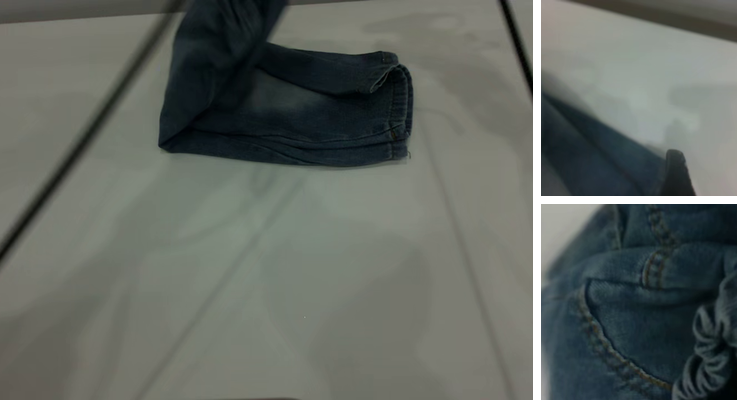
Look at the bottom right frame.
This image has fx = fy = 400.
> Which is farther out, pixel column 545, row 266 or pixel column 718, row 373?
Pixel column 545, row 266.
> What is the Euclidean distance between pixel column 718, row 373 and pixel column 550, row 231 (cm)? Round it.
23 cm.
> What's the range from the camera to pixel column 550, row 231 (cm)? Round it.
31 cm.
